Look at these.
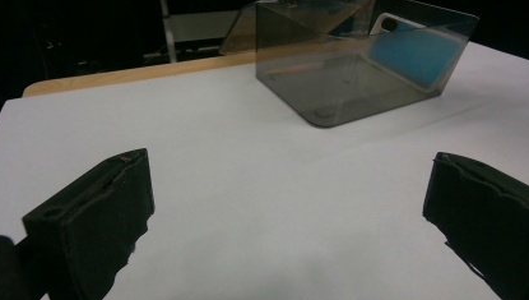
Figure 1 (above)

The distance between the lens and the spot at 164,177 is 24.0 centimetres.
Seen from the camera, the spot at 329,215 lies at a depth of 21.6 centimetres.
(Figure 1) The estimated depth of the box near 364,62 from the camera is 27.3 centimetres.
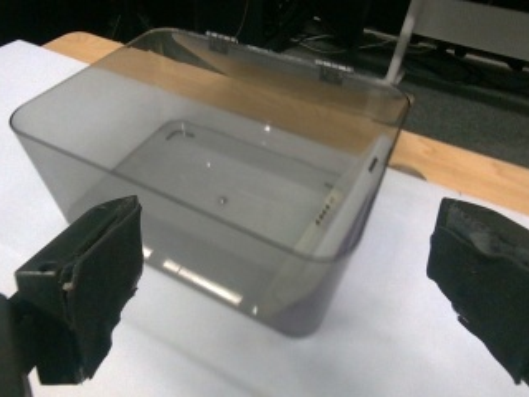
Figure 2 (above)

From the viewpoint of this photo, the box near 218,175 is 33.5 centimetres away.
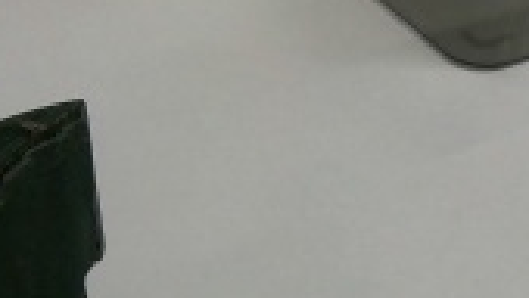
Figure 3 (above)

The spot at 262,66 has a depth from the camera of 31.5 centimetres.
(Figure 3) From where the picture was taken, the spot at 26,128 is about 8.6 centimetres away.
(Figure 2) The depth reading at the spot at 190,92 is 36.2 centimetres.
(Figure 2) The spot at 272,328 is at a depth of 23.6 centimetres.
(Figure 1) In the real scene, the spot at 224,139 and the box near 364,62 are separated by 15.8 centimetres, point to point.
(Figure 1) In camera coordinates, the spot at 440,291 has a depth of 17.3 centimetres.
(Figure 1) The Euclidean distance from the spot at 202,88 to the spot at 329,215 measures 24.6 centimetres.
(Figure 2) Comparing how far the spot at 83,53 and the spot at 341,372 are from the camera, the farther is the spot at 83,53.
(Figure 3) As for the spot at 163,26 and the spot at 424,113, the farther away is the spot at 163,26.
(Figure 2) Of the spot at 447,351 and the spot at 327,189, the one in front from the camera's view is the spot at 447,351.
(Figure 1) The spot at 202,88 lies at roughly 37.3 centimetres from the camera.
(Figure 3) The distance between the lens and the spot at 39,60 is 33.2 centimetres.
